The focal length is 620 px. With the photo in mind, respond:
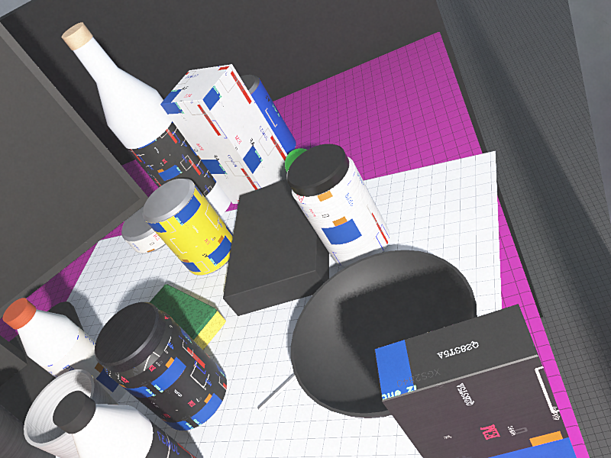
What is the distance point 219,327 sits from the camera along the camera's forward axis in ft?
2.344

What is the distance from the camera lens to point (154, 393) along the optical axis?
1.915 feet

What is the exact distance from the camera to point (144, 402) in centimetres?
59.9

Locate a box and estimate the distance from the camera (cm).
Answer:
[273,252], 71.3 cm

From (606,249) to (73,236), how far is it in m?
1.259

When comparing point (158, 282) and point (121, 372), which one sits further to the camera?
point (158, 282)

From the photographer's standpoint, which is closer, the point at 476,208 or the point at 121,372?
the point at 121,372

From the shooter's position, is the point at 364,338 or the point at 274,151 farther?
the point at 274,151

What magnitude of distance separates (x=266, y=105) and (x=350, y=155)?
134mm

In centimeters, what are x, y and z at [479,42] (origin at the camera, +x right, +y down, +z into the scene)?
(66.4, -71.3, 237.7)

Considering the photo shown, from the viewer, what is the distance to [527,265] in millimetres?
1582

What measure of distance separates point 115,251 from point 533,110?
1.504 meters

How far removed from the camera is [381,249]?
67.7 centimetres

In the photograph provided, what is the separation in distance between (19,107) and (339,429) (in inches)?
18.93

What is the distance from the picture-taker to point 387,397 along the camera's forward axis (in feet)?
1.207

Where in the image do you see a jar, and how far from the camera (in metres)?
[160, 366], 0.571 metres

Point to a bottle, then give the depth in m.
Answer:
(143, 121), 0.767 m

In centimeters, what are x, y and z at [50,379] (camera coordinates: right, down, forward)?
(-31.9, 18.9, 77.8)

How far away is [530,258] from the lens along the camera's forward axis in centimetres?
159.2

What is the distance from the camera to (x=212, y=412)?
626 millimetres
